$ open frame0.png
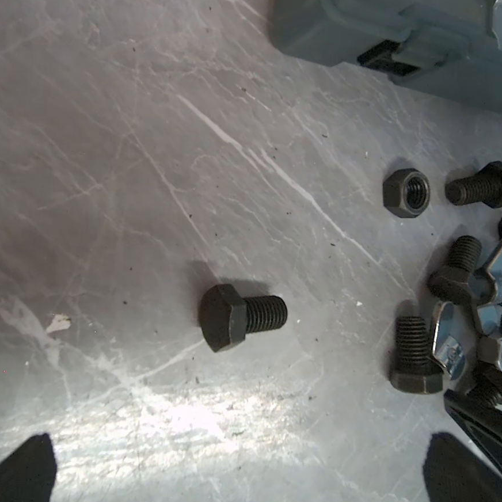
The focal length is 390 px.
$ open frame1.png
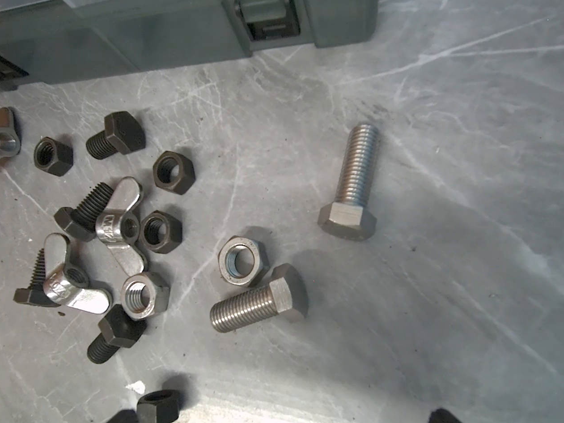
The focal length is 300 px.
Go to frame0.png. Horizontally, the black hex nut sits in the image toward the right.
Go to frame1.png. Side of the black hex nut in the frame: left.
